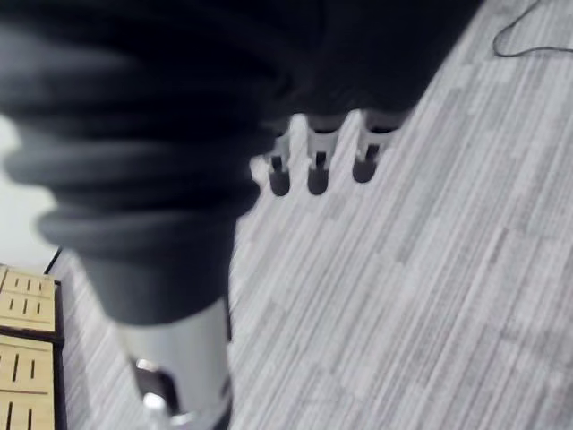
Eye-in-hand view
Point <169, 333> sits 6.0cm from the camera.
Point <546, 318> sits 43.8cm from the camera.
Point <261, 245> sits 94.8cm from the camera.
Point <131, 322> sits 5.8cm from the camera.
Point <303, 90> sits 6.8cm from the camera.
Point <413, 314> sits 56.1cm from the camera.
